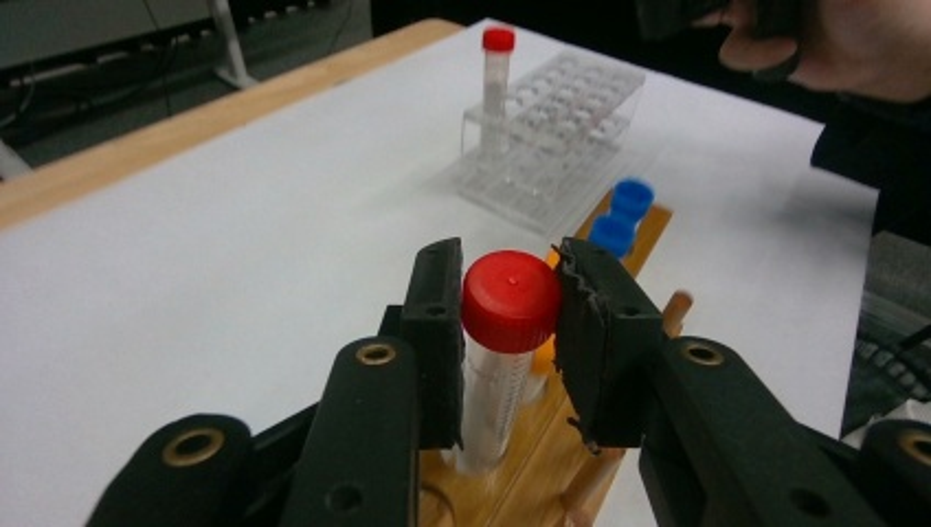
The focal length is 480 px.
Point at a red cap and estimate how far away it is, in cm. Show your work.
Pixel: (512, 295)
Opposite edges: (507, 353), (515, 252)
Span in pixels = sqrt((515 - 507)^2 + (353 - 252)^2) = 101 px
Physical span: about 2.0 cm
Distance from the camera = focal length * physical span / span in pixels = 480 * 2.0 / 101 = 9.5 cm
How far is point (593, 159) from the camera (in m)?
0.43
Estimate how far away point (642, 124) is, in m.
0.49
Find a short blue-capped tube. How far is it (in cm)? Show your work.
Pixel: (631, 200)
Opposite edges: (613, 191), (647, 205)
Span in pixels = sqrt((647 - 613)^2 + (205 - 191)^2) = 37 px
Physical span: about 1.5 cm
Distance from the camera = focal length * physical span / span in pixels = 480 * 1.5 / 37 = 19.5 cm
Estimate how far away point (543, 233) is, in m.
0.36
